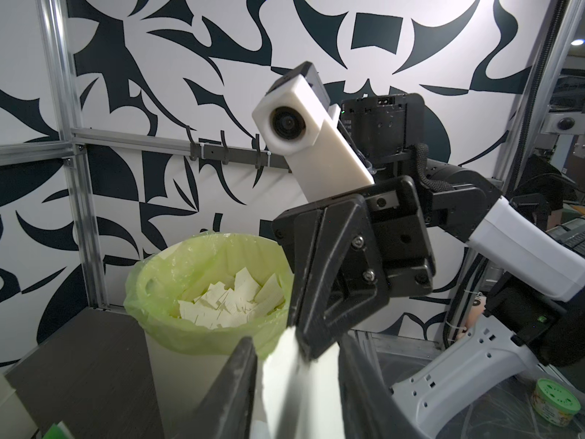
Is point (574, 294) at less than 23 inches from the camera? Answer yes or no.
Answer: yes
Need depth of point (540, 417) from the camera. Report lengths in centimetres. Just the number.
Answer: 55.0
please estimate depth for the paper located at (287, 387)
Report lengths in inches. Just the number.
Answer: 3.8
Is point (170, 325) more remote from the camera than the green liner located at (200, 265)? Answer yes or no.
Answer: no
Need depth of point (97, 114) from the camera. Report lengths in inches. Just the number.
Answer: 23.1
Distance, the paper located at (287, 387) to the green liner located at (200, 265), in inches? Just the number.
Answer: 17.1
